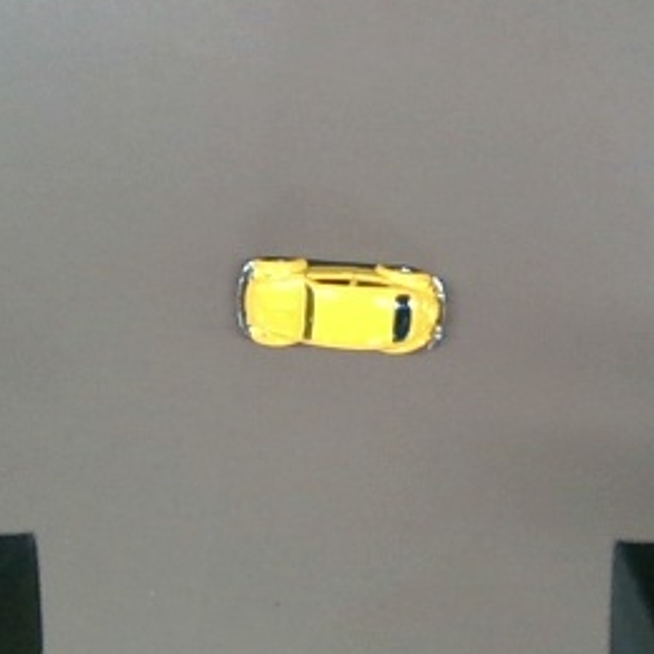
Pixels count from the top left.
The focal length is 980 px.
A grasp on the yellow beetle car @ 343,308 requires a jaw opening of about 4.5 cm.
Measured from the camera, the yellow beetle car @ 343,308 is 50.6 cm away.
